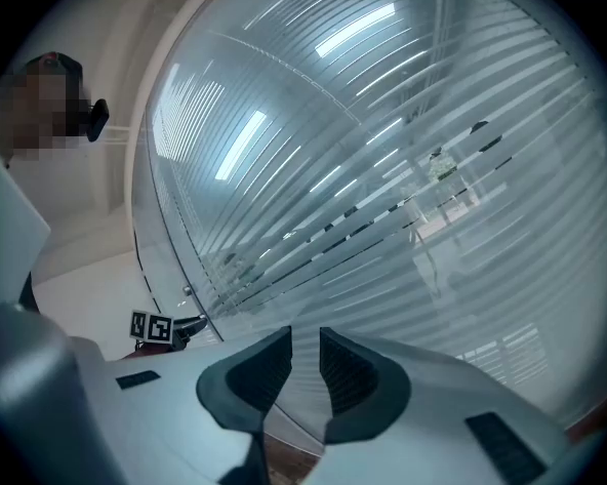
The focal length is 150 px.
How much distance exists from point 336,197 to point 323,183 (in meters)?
0.022

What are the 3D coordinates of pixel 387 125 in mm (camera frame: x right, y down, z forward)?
(78, -111, 116)

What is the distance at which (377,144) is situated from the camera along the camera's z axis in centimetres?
12.6

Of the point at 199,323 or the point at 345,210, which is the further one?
the point at 199,323

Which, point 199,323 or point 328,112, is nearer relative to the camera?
point 328,112

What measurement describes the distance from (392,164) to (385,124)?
0.040m

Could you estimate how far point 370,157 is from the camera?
0.133 metres

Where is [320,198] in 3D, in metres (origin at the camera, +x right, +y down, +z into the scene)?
(0.019, -0.049, 0.169)

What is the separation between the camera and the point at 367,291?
0.527 ft

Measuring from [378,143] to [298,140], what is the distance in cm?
9.0

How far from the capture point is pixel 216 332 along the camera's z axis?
0.379 metres

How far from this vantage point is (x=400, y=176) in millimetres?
122

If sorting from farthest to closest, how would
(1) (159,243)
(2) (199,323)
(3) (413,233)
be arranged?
(1) (159,243)
(2) (199,323)
(3) (413,233)

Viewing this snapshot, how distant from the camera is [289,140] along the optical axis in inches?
6.74

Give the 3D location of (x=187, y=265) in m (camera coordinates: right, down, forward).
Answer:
(-0.346, 0.064, 0.394)

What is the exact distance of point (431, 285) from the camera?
0.125 m

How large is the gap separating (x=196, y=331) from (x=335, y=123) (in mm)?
495

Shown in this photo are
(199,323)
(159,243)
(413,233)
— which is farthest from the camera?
(159,243)

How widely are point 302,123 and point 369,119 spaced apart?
0.076 meters

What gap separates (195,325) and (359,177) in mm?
462

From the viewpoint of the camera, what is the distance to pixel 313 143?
158 millimetres

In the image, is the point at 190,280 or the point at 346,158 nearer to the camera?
the point at 346,158

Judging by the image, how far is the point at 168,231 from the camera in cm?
42.9
